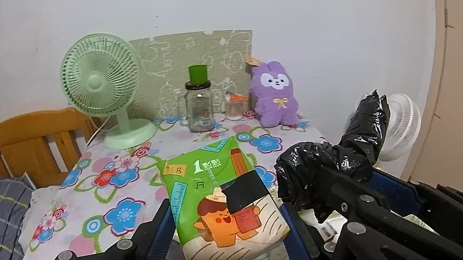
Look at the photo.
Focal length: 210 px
- If the green fan tows the purple plush rabbit behind it, which way is the pair heading in the image, right or left?
= left
- Assuming they are the same real size, which would fill more of this camera's frame, the purple plush rabbit or the green fan?
= the green fan
- If the gripper were directly over the purple plush rabbit but should be over the green fan, which way should it shift to correct the error, right or left?
= left
